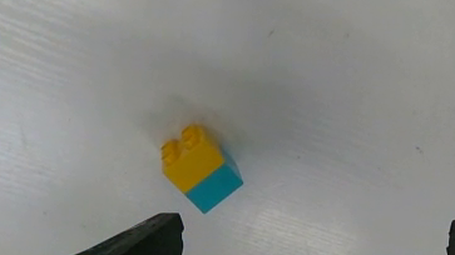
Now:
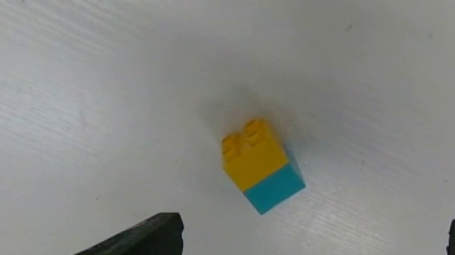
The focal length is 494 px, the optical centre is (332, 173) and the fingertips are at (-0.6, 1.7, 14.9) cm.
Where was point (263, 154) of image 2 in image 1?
[200, 156]
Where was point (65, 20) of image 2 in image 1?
out of view
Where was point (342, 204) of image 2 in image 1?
[283, 199]
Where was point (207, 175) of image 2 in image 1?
[150, 182]
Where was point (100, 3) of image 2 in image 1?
[31, 26]
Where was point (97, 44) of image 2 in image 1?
[31, 66]
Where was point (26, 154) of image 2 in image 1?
out of view
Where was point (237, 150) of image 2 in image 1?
[175, 155]
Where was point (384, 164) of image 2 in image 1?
[318, 158]
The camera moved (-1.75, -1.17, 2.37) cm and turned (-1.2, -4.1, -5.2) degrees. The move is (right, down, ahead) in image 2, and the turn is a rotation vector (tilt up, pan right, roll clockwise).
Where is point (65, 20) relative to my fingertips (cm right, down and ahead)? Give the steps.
Match in image 1: out of view, so can't triangulate
Depth ≈ 24.7 cm
Right of the camera ≈ -13.5 cm
Down from the camera ≈ -7.7 cm
Offset = (right, down, depth) - fingertips = (-13.5, -7.7, 24.7) - (-0.6, 1.7, 14.9) = (-12.9, -9.4, 9.8) cm
Between the fingers? no
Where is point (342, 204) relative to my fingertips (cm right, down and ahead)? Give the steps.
Match in image 1: (283, 199)
Lens distortion: small
Without the rotation = (283, 199) rotated by (1.2, 4.1, 5.2) degrees = (317, 186)
Shift in x = 317 - 342 = -25 px
Pixels from centre = 317 - 332 = -15 px
Depth = (focal length × move right - pixels from centre × move ahead) / shift = (494 × (-1.75) - (-15) × 2.37) / (-25) = (-864.5 - (-35.55)) / (-25) = -828.95 / (-25) = 33.2 cm
Right of the camera = (x - centre x) × depth / focal length = (342 - 332) × 33.2 / 494 = 0.7 cm
Down from the camera = (y - centre y) × depth / focal length = (204 - 173) × 33.2 / 494 = 2.1 cm
Offset = (right, down, depth) - fingertips = (0.7, 2.1, 33.2) - (-0.6, 1.7, 14.9) = (1.3, 0.4, 18.3) cm
Between the fingers? no
